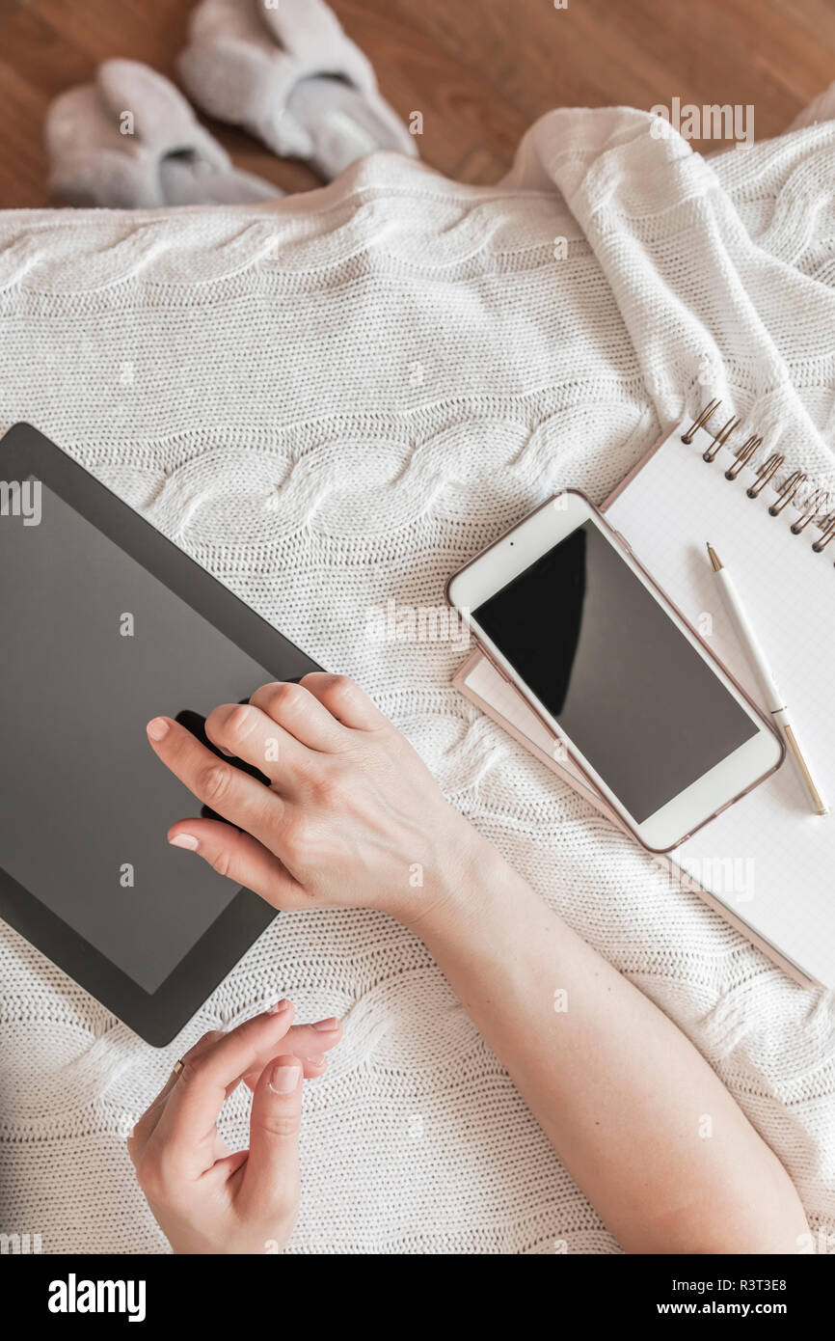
> how wide the white smartphone is? A rough figure will do.
Just about 84 millimetres.
> What's your best estimate of how long the white smartphone is? A rough figure will do.
I'd say 170 millimetres.
